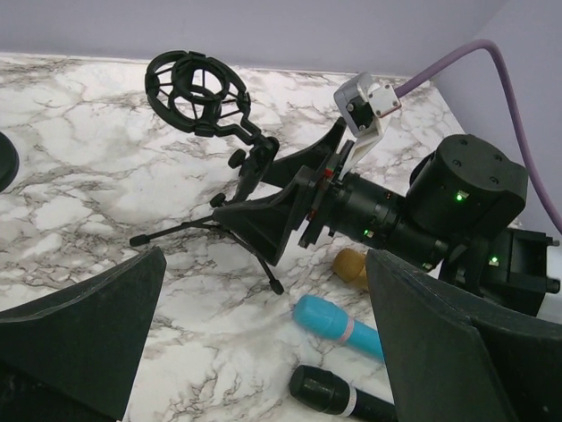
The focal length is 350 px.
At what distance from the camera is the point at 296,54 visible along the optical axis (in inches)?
26.86

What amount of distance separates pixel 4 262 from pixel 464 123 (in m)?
0.943

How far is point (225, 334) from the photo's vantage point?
415mm

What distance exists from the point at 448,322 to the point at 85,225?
430 millimetres

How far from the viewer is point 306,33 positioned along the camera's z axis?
64.4cm

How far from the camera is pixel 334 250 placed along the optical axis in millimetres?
532

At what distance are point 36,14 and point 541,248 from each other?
634mm

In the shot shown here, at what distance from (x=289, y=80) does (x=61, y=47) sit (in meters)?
0.379

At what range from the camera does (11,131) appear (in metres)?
0.432

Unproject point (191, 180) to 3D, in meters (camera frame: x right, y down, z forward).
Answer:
(-0.126, -0.043, 0.496)

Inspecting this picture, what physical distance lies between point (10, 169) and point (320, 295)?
0.412 m

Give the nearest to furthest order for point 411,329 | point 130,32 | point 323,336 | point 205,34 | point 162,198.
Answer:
point 411,329
point 323,336
point 162,198
point 130,32
point 205,34

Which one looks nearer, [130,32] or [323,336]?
[323,336]

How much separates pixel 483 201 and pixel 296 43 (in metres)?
0.526

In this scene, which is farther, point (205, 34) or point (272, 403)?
point (205, 34)

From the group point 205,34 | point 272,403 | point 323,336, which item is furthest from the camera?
point 205,34

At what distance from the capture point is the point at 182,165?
0.501 m

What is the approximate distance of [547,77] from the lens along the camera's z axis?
27.84 inches

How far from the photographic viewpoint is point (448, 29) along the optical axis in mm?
769

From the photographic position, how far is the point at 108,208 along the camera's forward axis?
0.433 m

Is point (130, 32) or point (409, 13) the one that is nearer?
point (130, 32)

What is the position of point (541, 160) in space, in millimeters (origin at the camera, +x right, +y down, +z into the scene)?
(552, -107, 734)

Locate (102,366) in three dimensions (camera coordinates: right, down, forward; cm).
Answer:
(-5.1, 4.4, 9.7)
